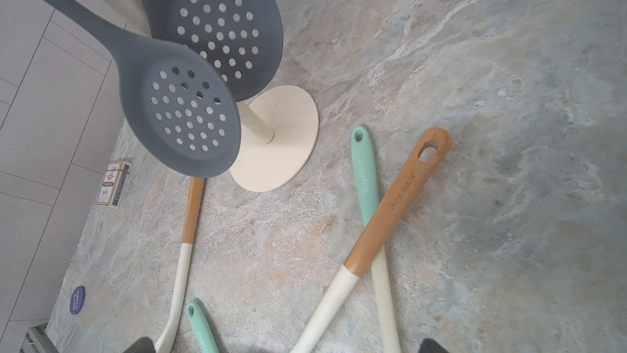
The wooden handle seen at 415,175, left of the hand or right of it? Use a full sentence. The side of the gripper that the wooden handle seen at 415,175 is on is the right.
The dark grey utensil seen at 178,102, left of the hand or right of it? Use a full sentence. The side of the gripper that the dark grey utensil seen at 178,102 is on is the left.
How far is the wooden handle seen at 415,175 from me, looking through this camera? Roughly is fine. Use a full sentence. The range from the camera to the wooden handle seen at 415,175 is 21 cm.
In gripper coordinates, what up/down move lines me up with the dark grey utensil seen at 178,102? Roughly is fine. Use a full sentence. In the gripper's own frame, the vertical correction needed to align with the dark grey utensil seen at 178,102 is 6 cm up.
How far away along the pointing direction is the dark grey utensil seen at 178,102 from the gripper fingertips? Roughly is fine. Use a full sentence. Projected onto the approach axis, the distance from the fingertips to the dark grey utensil seen at 178,102 comes to 14 cm.
